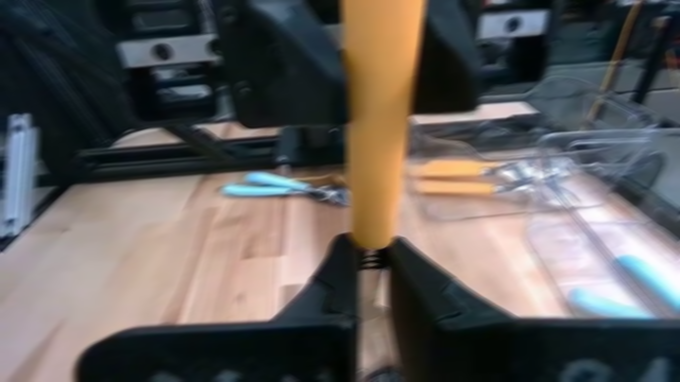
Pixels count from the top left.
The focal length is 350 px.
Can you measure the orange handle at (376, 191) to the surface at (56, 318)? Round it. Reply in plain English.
The estimated distance from the surface at (56, 318) to the orange handle at (376, 191) is 0.36 m.
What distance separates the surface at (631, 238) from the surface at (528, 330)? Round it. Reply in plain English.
Measured in 3D, the distance from the surface at (631, 238) to the surface at (528, 330) is 0.42 m.
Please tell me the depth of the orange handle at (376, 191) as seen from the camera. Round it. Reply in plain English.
In this image, the depth of the orange handle at (376, 191) is roughly 0.09 m.
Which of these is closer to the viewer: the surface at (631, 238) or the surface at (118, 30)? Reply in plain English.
Depth-wise, of the surface at (631, 238) and the surface at (118, 30), the nearer is the surface at (118, 30).
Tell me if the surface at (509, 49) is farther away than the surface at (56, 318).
No.
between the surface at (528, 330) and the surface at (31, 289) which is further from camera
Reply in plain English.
Of the surface at (528, 330) and the surface at (31, 289), the one with the larger depth is the surface at (31, 289).
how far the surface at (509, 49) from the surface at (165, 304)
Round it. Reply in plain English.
The estimated distance from the surface at (165, 304) to the surface at (509, 49) is 0.33 m.
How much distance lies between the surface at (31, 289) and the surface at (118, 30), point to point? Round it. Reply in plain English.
The surface at (118, 30) lies at a distance from the surface at (31, 289) of about 0.35 m.
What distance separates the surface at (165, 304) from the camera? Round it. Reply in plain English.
The surface at (165, 304) appears at a camera distance of 0.31 m.
